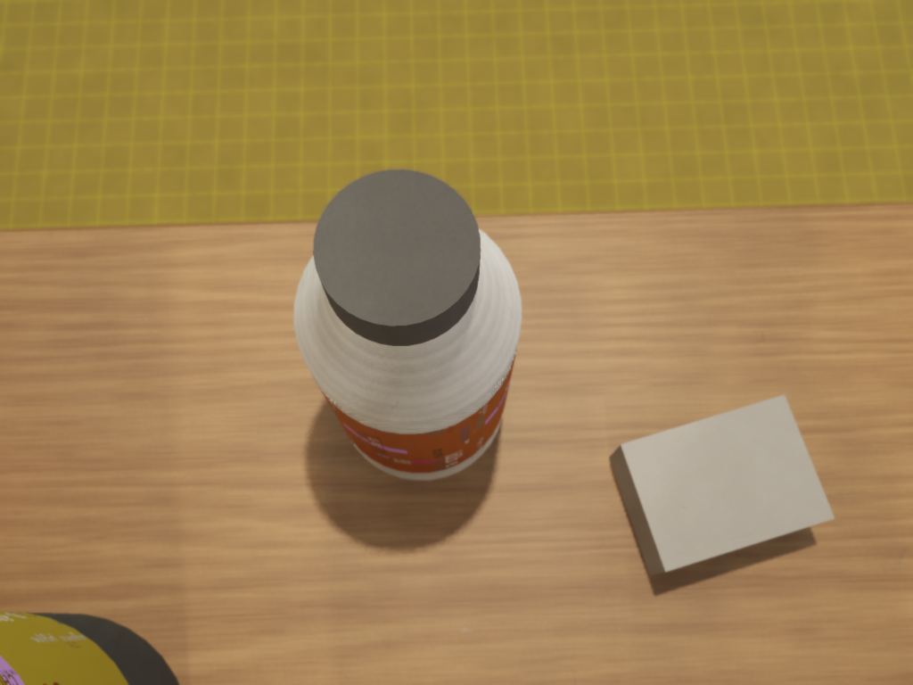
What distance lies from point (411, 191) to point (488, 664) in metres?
0.152

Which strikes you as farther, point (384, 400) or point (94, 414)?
point (94, 414)

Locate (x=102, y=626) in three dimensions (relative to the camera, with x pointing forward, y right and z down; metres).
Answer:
(0.258, -0.094, 0.076)

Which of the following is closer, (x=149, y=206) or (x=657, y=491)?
(x=657, y=491)

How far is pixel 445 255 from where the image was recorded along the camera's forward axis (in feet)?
0.565

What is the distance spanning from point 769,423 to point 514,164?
0.939 meters

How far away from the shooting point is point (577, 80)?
1207mm

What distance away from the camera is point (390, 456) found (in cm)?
24.8

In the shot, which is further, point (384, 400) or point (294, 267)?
point (294, 267)

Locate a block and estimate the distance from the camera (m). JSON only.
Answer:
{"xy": [719, 484], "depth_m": 0.263}

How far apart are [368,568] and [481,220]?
11.3 centimetres

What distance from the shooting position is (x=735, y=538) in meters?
0.259

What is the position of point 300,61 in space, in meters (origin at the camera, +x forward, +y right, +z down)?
(1.215, -0.195, -0.353)

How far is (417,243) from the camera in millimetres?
173

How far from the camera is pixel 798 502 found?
261 mm

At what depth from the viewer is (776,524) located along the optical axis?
0.260m

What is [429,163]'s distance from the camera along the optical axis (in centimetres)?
117.6

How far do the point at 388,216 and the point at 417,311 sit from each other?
0.019 meters
